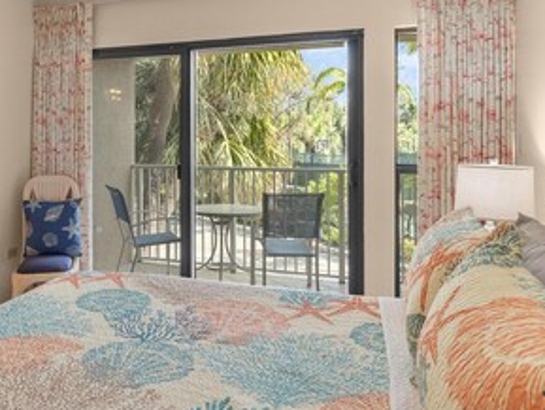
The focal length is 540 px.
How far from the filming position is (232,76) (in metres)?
4.50

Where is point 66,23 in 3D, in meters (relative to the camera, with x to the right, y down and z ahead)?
(-1.74, -1.54, 4.23)

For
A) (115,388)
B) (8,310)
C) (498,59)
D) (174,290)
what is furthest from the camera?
(498,59)

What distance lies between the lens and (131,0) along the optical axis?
4.21 meters

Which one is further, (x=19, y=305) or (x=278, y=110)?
(x=278, y=110)

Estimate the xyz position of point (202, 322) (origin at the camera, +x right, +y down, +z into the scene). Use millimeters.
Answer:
(-283, 442, 2128)

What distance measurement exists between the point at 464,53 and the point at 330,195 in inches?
55.7

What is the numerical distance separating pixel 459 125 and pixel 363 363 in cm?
230

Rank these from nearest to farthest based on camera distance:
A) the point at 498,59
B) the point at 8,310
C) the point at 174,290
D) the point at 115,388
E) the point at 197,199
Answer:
the point at 115,388 < the point at 8,310 < the point at 174,290 < the point at 498,59 < the point at 197,199

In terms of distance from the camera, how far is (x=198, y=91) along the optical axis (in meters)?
4.44

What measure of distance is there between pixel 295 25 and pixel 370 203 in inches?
54.7

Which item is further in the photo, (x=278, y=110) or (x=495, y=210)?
(x=278, y=110)

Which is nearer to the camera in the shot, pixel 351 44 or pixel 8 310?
pixel 8 310

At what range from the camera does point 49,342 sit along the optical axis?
5.98ft

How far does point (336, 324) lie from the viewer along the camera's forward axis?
222cm

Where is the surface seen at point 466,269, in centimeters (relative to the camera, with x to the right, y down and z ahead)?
(51, 16, 163)

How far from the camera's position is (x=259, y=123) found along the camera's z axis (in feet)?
15.2

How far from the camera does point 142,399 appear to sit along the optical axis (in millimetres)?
1512

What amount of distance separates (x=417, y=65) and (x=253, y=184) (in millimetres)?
1660

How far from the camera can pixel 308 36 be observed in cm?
398

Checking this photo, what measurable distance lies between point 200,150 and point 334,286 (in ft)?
5.19

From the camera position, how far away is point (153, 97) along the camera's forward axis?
447 centimetres

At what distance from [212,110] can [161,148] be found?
0.54 m
